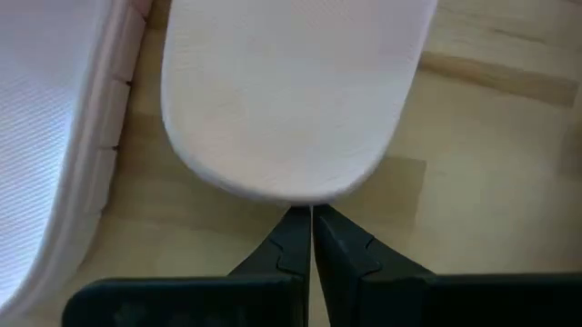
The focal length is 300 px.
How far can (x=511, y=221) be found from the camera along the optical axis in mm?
130

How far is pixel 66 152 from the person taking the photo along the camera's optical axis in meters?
0.096

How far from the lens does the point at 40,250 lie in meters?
0.099

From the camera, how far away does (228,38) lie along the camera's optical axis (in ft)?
0.320

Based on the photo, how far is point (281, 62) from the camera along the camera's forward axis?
98mm

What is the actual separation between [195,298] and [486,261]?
0.142 m

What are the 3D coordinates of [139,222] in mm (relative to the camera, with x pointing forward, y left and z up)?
(122, 62, -25)

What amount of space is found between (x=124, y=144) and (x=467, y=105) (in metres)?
0.142

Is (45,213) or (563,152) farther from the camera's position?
(563,152)

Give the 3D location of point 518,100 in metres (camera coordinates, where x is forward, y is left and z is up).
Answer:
(0.123, -0.096, 0.026)

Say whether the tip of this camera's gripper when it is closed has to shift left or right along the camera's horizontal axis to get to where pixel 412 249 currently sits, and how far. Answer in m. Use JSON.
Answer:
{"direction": "right", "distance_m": 0.043}

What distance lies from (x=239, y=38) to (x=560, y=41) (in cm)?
13.0

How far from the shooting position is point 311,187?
98 mm

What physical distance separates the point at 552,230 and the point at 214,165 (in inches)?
5.86

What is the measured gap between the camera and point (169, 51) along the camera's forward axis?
0.097 metres

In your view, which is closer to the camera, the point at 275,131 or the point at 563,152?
the point at 275,131

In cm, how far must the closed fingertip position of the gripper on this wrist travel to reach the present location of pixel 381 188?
3.3

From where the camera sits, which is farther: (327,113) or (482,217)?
(482,217)

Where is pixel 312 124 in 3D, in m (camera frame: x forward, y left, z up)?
(0.098, -0.007, 0.013)

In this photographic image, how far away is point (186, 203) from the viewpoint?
12.2 centimetres

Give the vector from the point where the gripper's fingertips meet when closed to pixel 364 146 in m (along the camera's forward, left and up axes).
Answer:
(-0.010, -0.014, 0.024)

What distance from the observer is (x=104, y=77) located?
100 mm

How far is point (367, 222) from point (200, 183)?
7.2 centimetres

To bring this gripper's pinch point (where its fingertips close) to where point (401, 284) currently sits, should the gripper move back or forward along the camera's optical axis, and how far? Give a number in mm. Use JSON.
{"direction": "back", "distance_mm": 64}

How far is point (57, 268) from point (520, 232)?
0.188 meters
